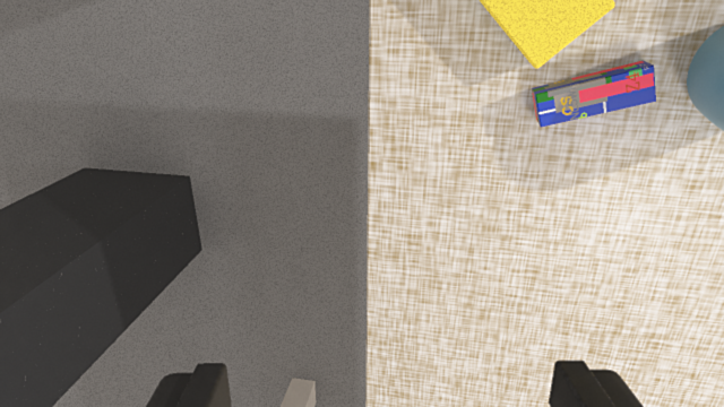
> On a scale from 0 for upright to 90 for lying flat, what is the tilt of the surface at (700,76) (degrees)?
4
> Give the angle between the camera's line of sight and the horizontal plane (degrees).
63
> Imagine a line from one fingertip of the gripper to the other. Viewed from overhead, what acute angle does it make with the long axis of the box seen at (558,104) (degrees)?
17
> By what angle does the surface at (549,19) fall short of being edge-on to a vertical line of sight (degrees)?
90
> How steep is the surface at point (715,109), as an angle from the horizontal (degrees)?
88
